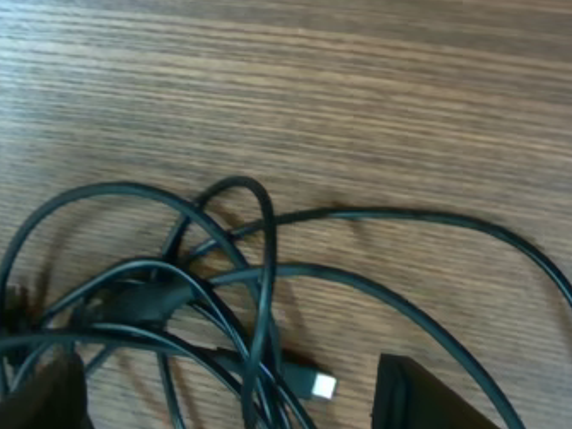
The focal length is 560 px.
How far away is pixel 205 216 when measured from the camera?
0.581 ft

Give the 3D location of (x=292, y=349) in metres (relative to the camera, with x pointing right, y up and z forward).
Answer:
(0.002, -0.045, 0.190)

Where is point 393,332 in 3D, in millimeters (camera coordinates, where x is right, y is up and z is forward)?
(34, -38, 186)

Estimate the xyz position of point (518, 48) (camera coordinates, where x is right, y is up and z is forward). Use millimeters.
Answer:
(70, 50, 170)

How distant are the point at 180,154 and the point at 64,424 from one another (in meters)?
0.116

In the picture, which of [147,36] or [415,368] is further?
[147,36]

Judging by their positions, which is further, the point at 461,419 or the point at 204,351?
the point at 204,351

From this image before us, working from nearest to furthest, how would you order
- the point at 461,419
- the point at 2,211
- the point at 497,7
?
the point at 461,419
the point at 497,7
the point at 2,211

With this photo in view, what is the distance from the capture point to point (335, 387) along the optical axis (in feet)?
0.625

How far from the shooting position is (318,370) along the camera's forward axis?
188 millimetres

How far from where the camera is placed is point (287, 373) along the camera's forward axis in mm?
184

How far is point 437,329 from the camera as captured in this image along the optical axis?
0.175 meters

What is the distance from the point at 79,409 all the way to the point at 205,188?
0.344ft

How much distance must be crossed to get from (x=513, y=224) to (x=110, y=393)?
14.9cm

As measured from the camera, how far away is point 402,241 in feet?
0.597

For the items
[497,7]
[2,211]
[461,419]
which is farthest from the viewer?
[2,211]

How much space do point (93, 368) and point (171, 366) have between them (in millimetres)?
28

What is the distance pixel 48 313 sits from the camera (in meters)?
0.191

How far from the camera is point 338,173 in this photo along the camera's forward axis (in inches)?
7.13

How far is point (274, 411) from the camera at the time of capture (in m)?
0.175

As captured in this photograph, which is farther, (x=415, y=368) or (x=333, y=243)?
(x=333, y=243)

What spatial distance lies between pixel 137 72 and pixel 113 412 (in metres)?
0.122
